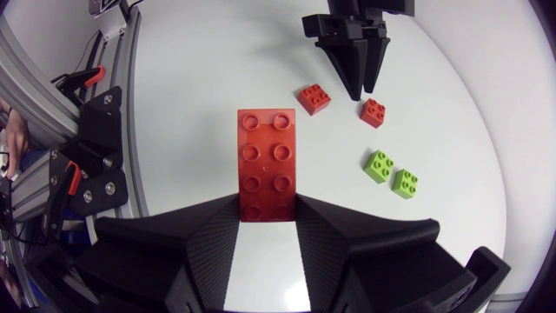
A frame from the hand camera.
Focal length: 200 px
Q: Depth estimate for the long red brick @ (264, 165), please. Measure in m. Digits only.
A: 0.108
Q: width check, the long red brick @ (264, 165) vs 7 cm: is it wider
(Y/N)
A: N
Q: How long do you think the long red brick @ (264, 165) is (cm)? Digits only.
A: 6.4
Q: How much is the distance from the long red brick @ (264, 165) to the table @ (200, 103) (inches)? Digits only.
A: 7.1
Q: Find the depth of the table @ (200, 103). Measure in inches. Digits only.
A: 9.8
